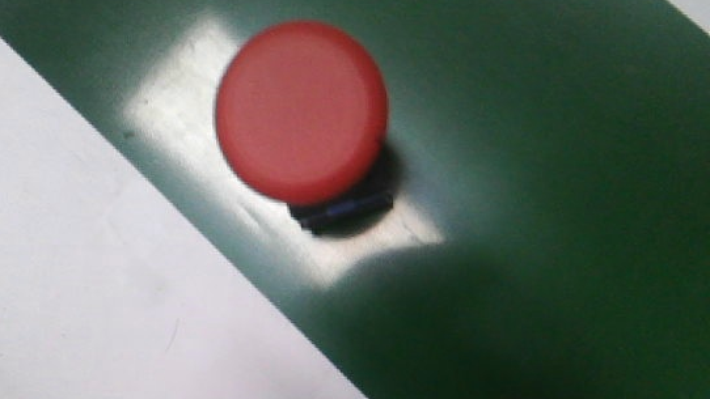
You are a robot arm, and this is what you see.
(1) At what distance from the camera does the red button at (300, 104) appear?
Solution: About 14.0cm.
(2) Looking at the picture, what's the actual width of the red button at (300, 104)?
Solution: Approximately 3.8cm.
